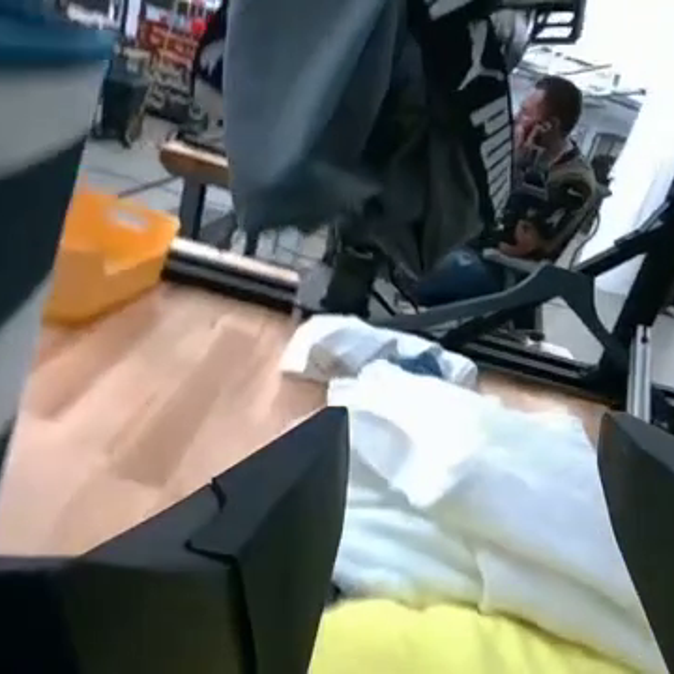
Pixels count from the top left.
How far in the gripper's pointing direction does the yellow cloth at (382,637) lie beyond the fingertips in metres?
0.106
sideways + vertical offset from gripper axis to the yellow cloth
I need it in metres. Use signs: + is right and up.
(-0.028, -0.155)
